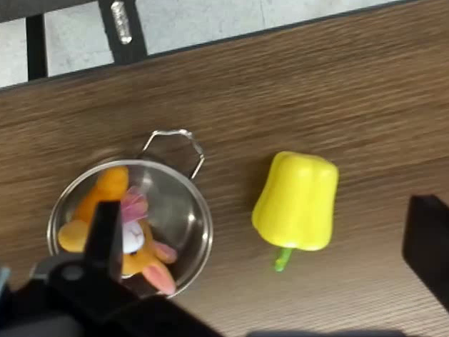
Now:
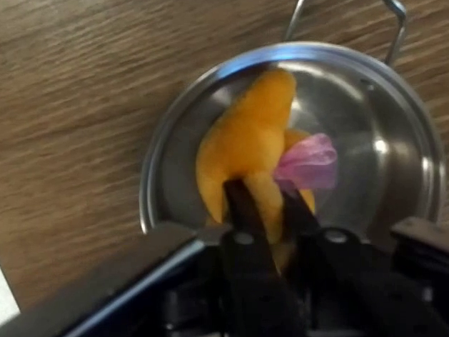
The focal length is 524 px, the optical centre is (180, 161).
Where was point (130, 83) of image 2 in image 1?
[48, 160]
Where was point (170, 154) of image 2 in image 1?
[68, 203]
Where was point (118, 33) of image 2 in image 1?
[44, 133]
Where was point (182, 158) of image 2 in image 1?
[74, 206]
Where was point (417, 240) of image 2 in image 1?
on the gripper
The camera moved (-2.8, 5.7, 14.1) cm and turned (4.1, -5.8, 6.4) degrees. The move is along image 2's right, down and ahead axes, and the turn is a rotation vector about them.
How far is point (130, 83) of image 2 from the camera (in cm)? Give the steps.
In image 1: (48, 160)
Lens distortion: small
With the camera's turn undone = (48, 160) rotated by (-4.1, 5.8, -6.4) degrees = (106, 209)
Parallax in y = 209 - 83 = 126 px
Pixels from centre = 209 - 161 = 48 px
Depth = (focal length · move down - pixels from centre · move ahead) / parallax = (524 · 5.7 - 48 · 14.1) / 126 = (2986.8 - 676.8) / 126 = 2310 / 126 = 18.3 cm
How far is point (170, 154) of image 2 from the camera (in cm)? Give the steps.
In image 1: (68, 203)
Lens distortion: small
With the camera's turn undone = (68, 203) rotated by (-4.1, 5.8, -6.4) degrees = (129, 249)
Parallax in y = 249 - 154 = 95 px
Pixels from centre = 249 - 161 = 88 px
Depth = (focal length · move down - pixels from centre · move ahead) / parallax = (524 · 5.7 - 88 · 14.1) / 95 = (2986.8 - 1240.8) / 95 = 1746 / 95 = 18.4 cm
